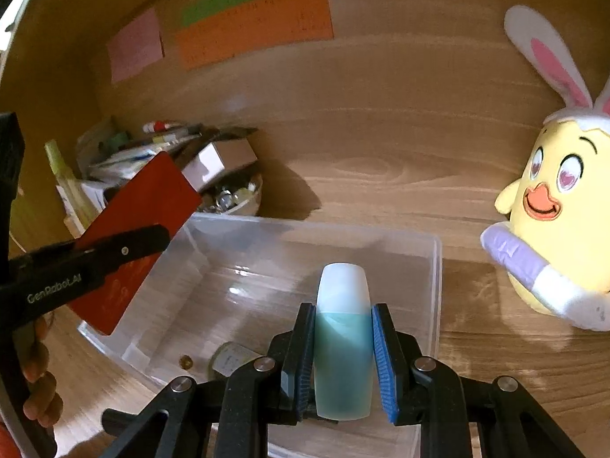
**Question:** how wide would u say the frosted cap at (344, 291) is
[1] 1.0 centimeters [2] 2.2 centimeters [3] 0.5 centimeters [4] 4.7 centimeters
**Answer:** 2

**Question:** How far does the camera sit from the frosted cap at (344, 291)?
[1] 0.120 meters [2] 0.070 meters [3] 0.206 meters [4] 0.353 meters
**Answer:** 1

